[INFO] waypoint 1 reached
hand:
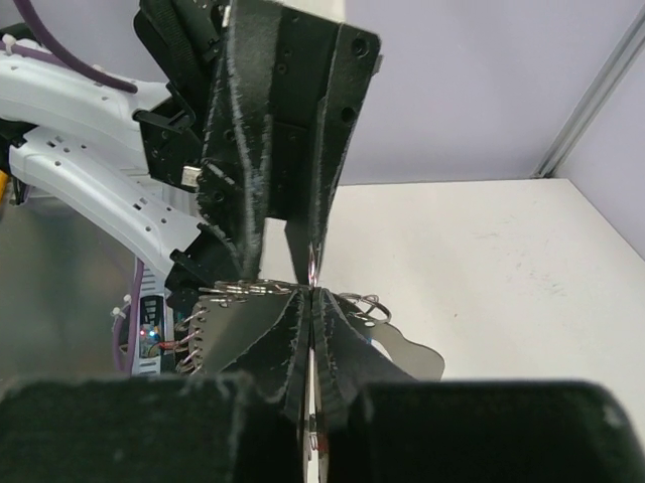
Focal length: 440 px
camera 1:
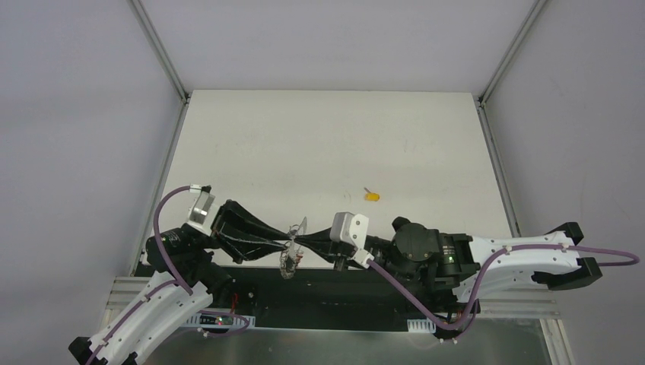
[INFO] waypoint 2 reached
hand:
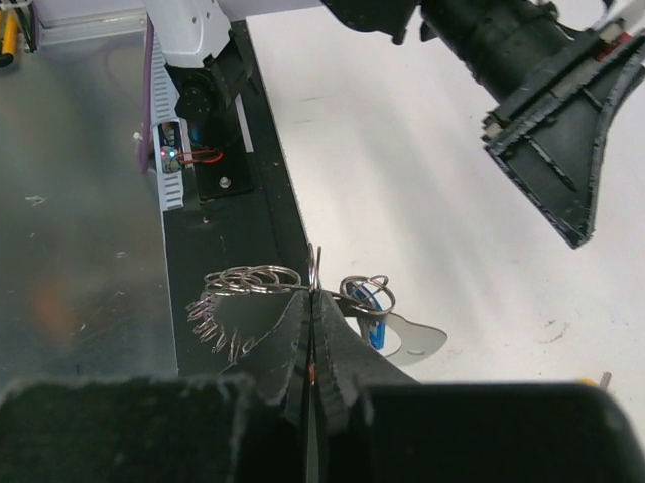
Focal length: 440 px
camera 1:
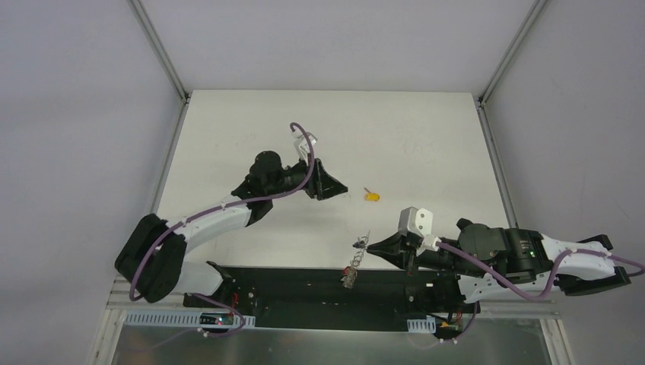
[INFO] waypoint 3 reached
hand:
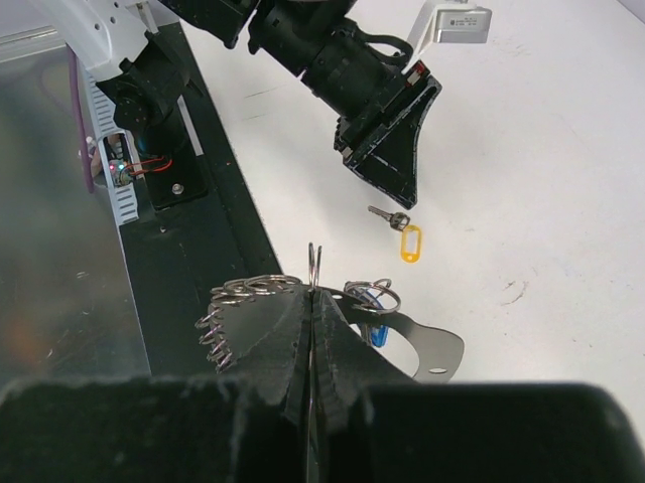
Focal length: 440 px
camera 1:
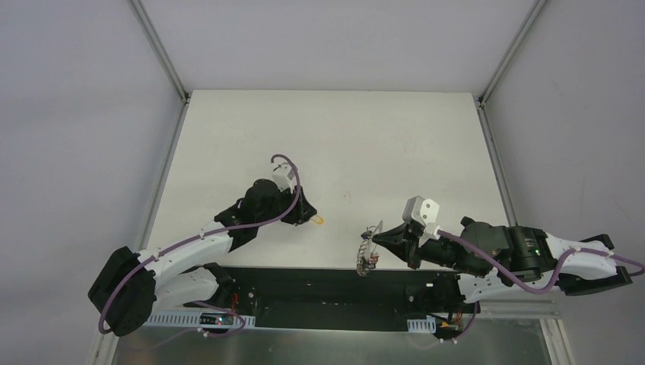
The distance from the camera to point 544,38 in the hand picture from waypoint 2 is 28 centimeters.
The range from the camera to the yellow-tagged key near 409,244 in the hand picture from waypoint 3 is 52 centimeters.
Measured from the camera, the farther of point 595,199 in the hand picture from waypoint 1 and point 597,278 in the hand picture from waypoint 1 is point 595,199 in the hand picture from waypoint 1.
